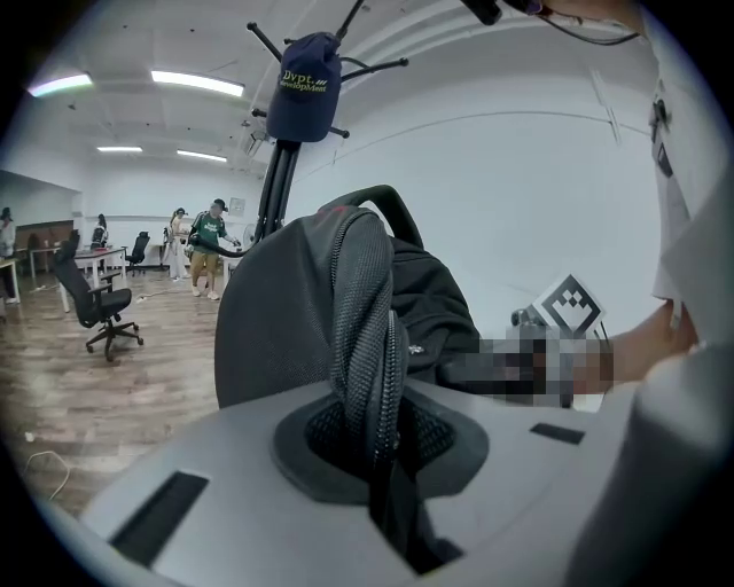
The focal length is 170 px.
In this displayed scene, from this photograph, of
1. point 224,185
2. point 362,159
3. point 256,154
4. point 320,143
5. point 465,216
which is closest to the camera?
point 465,216

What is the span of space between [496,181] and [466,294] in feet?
2.178

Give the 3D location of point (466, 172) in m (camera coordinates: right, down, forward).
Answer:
(0.573, -0.721, 0.838)

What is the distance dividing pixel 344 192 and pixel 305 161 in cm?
137.6

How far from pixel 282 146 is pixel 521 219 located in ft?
3.395

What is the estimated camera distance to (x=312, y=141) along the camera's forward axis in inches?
9.89

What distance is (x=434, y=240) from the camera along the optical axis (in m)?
1.030

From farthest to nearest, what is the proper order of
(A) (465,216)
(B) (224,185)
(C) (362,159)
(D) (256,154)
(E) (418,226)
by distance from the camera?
(B) (224,185) → (D) (256,154) → (C) (362,159) → (E) (418,226) → (A) (465,216)

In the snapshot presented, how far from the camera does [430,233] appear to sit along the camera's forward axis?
1.042m

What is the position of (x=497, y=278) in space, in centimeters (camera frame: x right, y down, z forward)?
(67.1, -7.8, 79.8)

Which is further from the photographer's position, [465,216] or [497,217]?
[465,216]

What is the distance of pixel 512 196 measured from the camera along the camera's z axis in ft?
2.270

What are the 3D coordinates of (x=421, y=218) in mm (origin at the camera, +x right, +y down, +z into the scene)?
(338, -493, 1073)

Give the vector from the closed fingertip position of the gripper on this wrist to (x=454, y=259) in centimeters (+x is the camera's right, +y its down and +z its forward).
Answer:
(48.8, -24.8, 84.2)

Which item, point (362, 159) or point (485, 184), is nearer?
point (485, 184)

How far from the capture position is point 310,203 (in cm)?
206.0

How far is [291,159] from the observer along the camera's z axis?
264 mm

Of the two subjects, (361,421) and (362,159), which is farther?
(362,159)

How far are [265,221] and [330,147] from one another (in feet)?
7.309

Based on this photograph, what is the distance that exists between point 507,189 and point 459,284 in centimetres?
60.1

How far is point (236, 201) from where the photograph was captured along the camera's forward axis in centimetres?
320.9

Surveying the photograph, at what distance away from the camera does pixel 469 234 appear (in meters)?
0.879

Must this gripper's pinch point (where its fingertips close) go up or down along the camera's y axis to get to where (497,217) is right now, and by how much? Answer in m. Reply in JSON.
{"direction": "up", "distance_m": 0.458}

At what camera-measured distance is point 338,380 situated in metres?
0.082

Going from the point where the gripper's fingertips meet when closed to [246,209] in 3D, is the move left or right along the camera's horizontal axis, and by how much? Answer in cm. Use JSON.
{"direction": "left", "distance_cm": 298.1}

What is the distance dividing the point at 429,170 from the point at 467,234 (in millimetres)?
528

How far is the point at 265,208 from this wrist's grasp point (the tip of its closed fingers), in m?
0.337
